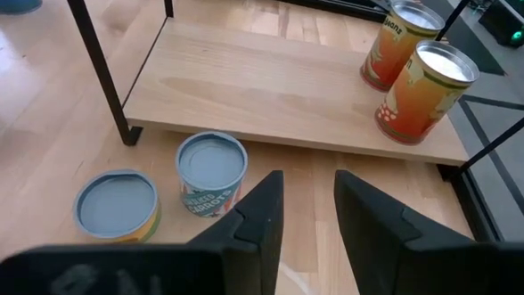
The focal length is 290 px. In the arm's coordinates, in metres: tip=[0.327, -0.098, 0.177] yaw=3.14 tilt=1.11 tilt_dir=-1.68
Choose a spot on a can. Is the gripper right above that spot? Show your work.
Can: pixel (440, 72)
Spot straight below the gripper: below the picture
Gap right in the picture ≈ 0.152 m
Gap up in the picture ≈ 0.173 m
Picture right, in the arm's axes = (cos(yaw), sin(yaw)) = (cos(3.14), sin(3.14)) = (-1.000, 0.002)
Picture up, in the arm's axes = (-sin(yaw), cos(yaw)) = (-0.002, -1.000)
Move = gap right * picture right + gap up * picture up = 0.152 * (-1.000, 0.002) + 0.173 * (-0.002, -1.000) = (-0.152, -0.173) m
Target = tip + move = (0.327, -0.098) + (-0.152, -0.173) = (0.175, -0.271) m
Distance to move = sqrt((-0.152)^2 + (-0.173)^2) = 0.230 m
Lined up (within 0.02 m)? 0.230 >= 0.02, so no
